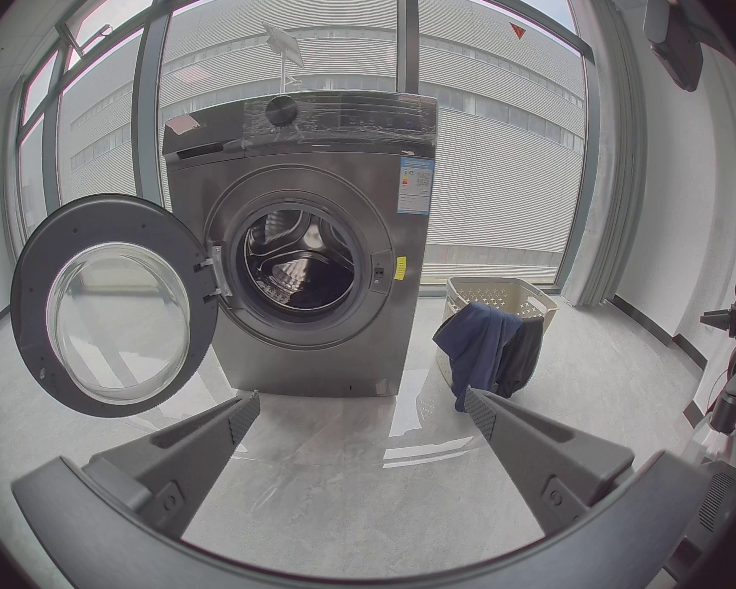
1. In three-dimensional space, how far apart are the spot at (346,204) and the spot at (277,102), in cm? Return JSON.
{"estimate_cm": 23.7}
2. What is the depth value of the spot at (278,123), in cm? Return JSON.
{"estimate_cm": 31.2}
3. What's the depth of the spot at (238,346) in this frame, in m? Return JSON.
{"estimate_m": 0.570}
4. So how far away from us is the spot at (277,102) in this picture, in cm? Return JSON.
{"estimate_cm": 29.2}
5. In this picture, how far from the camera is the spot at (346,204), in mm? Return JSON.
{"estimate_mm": 415}
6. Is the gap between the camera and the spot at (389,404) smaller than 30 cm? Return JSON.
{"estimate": false}
